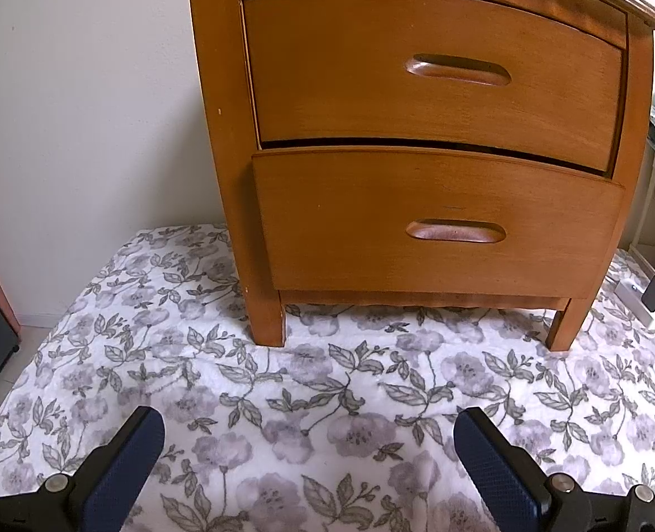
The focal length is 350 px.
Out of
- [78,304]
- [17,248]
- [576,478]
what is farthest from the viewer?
[17,248]

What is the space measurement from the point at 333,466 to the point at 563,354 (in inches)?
14.70

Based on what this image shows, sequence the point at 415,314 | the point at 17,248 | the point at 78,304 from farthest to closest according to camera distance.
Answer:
the point at 17,248
the point at 78,304
the point at 415,314

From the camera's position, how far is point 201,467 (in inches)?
12.14

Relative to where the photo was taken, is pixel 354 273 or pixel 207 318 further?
pixel 207 318

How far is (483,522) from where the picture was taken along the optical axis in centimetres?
24.4

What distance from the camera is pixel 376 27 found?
246mm

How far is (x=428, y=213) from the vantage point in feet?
1.01

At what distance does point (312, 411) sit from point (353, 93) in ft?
1.11

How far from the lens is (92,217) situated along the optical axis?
2.707 ft

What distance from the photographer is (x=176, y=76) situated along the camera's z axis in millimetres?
611

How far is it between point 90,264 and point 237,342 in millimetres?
794

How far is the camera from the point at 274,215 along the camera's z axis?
31.9cm

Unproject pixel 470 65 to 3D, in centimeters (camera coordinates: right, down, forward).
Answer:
(13.1, -18.7, 25.7)

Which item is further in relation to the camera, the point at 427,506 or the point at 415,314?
the point at 415,314

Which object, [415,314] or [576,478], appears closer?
[576,478]

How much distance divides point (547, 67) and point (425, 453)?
413 millimetres

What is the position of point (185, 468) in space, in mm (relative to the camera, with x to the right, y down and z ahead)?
(-155, 219, 306)

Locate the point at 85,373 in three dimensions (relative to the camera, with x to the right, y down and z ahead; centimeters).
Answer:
(-37.2, 15.4, 41.4)

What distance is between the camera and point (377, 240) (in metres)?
0.33

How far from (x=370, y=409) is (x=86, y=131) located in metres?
0.90

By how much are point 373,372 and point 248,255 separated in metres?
0.21

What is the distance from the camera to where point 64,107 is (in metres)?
0.64
